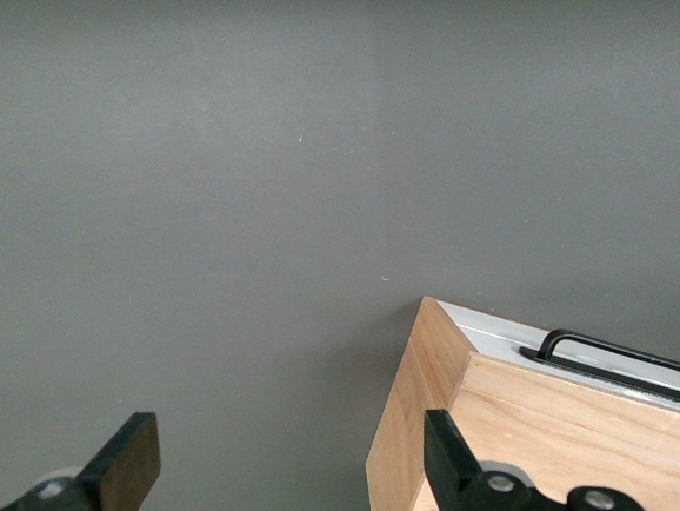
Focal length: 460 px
Input: Along the approach direction, how far is the black handle past the fingertips? Use centimeters.
Output: About 26.9 cm along the axis.
Input: Based on this wrist cam shot, is the black handle left of where the TCP is now?
Output: no
